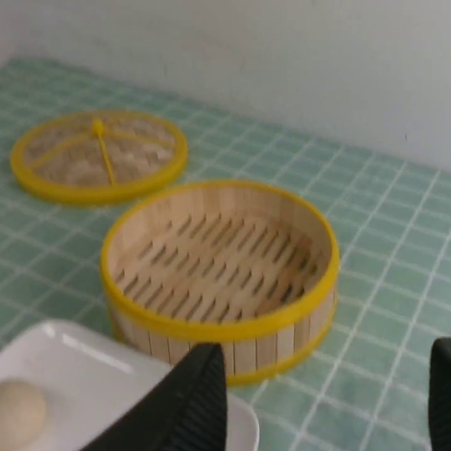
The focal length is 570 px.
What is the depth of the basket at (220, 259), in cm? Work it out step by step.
Actual size ≈ 22.7 cm
Opposite edges: (106, 236), (333, 313)
Size in the image = √((333 - 106)² + (313 - 236)²) = 240 px
Distance from the camera = focal length × actual size / size in the image = 570 × 22.7 / 240 = 53.9 cm
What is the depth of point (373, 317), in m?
0.567
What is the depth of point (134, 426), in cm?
8.3
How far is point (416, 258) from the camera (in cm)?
64.5
